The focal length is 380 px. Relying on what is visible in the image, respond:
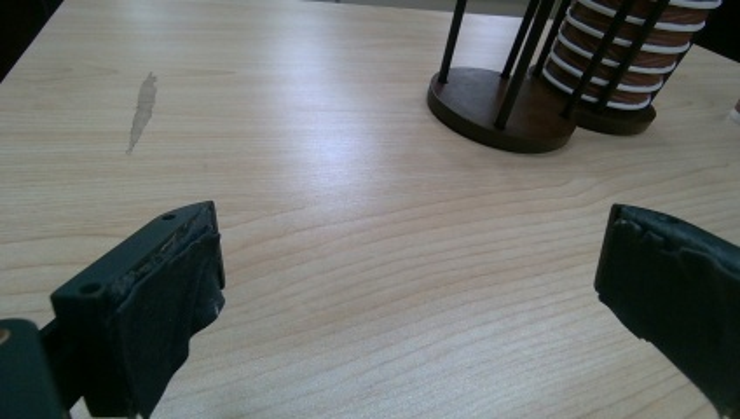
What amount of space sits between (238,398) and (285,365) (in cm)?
1.7

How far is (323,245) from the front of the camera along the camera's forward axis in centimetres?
16.4

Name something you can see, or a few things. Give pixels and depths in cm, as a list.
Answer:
- holder (487, 100): 27.1 cm

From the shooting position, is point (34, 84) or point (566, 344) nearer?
point (566, 344)

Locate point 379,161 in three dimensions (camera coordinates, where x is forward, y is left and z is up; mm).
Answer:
(216, -5, 27)

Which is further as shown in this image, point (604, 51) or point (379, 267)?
point (604, 51)

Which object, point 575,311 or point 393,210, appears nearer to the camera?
point 575,311

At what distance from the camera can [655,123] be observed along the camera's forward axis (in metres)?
0.321

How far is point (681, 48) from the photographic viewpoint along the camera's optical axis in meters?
0.258

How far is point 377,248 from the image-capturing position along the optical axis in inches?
6.55

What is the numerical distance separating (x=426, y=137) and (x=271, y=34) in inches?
7.52

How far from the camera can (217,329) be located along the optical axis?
0.421 feet

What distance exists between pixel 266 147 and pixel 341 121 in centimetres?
5.6

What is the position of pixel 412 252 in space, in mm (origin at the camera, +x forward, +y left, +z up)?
(168, -19, -19)

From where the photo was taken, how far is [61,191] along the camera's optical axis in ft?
0.538

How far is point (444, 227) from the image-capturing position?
0.601 ft

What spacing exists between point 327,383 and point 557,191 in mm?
173

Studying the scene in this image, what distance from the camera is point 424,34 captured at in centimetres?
40.6
